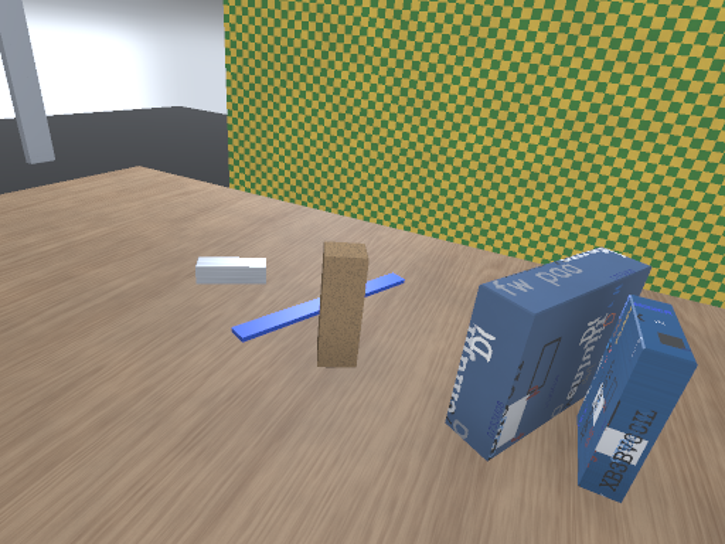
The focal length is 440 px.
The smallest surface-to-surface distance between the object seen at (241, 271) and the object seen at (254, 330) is 0.050 m.
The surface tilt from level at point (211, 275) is 90 degrees.
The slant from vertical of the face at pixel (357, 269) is 0 degrees.
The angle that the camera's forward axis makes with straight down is 64 degrees.
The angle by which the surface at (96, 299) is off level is 0 degrees.
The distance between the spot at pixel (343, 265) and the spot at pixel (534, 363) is 0.120 m.
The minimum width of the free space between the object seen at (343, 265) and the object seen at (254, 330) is 0.034 m.
